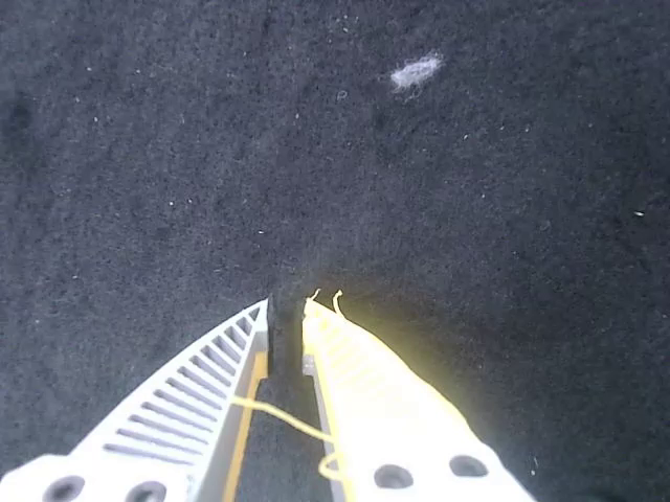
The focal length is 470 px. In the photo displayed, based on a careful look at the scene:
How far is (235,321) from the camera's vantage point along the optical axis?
0.378 feet

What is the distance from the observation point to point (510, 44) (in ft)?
0.438

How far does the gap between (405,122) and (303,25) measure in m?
0.041

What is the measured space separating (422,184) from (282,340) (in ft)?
0.193

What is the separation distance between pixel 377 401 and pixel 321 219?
0.060 m

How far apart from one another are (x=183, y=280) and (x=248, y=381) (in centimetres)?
4.6

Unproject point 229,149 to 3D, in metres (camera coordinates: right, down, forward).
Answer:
(-0.026, -0.028, 0.138)

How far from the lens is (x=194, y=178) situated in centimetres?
13.8

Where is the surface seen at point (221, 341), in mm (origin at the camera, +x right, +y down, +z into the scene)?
(-23, 22, 110)

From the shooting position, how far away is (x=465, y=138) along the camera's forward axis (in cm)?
13.3

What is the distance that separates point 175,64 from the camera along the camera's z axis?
0.140 m

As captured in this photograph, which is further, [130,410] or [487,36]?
[487,36]

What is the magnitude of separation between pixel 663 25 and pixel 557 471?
0.412 feet

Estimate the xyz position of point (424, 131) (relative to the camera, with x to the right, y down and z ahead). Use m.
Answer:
(0.029, -0.032, 0.134)

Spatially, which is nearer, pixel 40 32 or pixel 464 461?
pixel 464 461

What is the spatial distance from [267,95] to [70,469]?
10.4cm

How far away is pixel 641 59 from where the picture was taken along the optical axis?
5.16 inches

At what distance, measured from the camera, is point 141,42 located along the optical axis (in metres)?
0.141

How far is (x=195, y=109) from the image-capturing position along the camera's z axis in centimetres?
13.9

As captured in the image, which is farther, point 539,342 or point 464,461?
point 539,342

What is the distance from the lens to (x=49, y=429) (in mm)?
137
